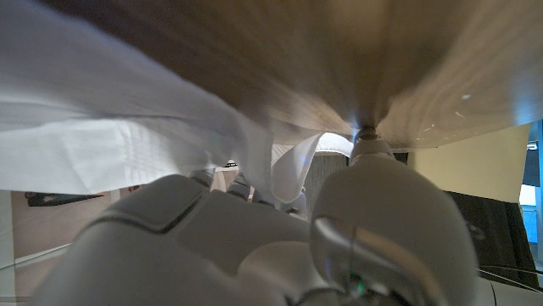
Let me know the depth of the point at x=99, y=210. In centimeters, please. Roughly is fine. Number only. 47
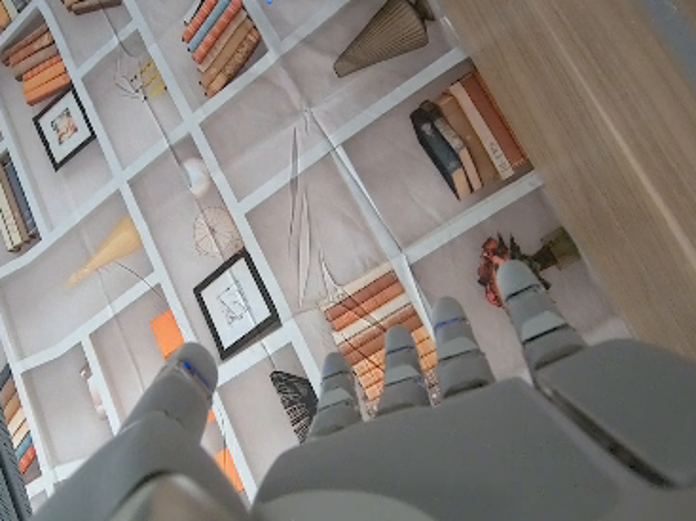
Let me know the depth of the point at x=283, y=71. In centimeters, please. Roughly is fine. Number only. 59
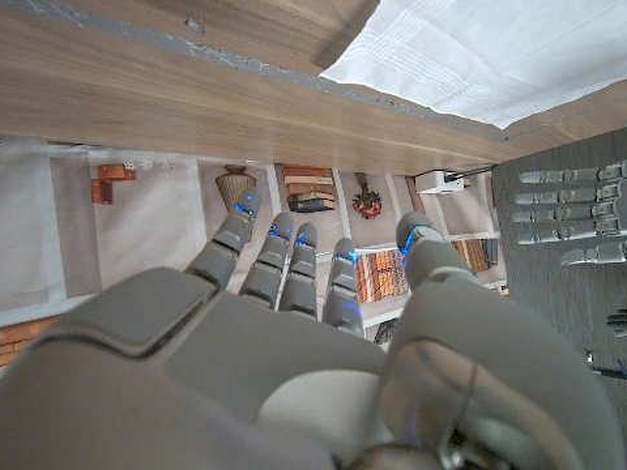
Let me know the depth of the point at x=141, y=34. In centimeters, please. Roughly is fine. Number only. 24
